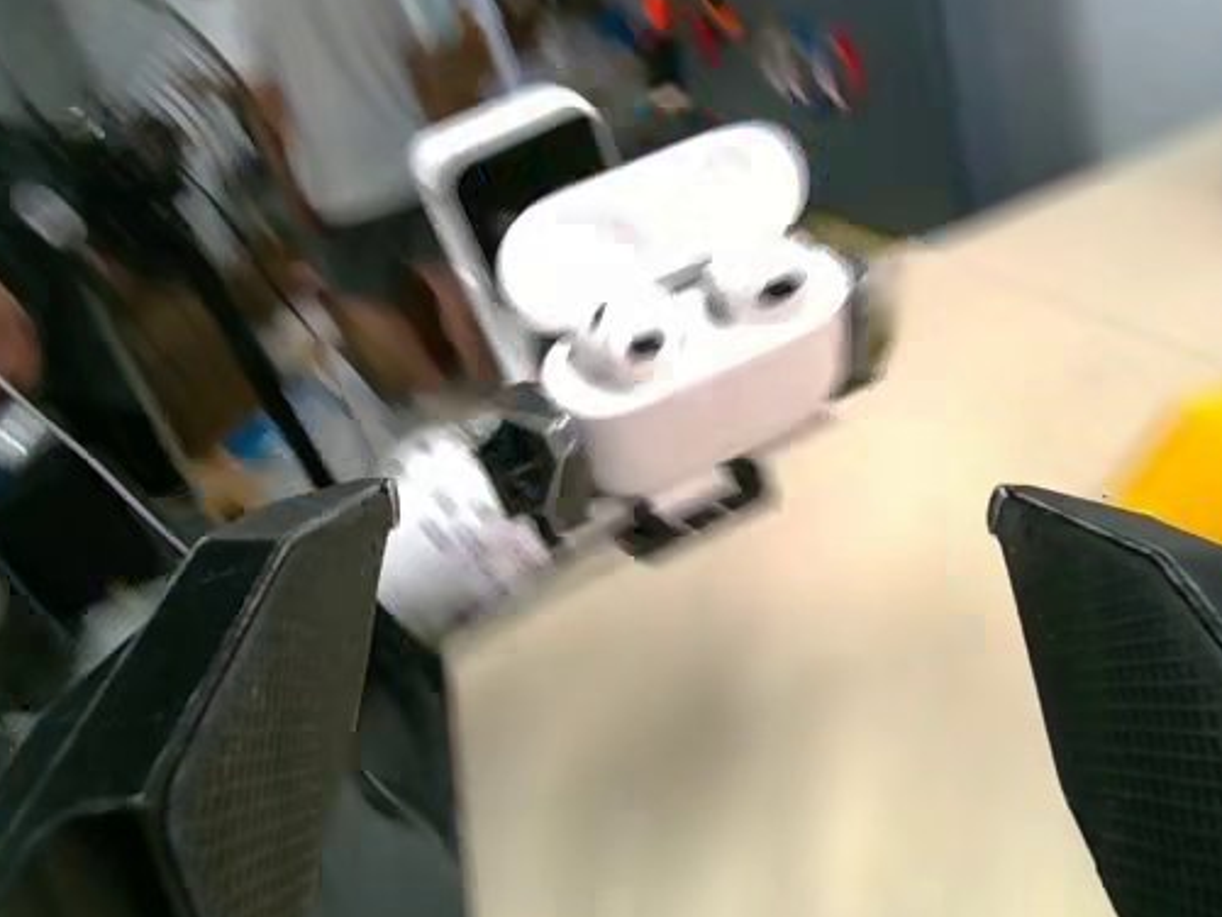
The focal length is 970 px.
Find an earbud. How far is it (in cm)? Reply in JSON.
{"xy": [630, 335], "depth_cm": 20.1}
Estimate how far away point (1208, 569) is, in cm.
7.2
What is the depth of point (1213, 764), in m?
0.07
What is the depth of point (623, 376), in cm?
20.0
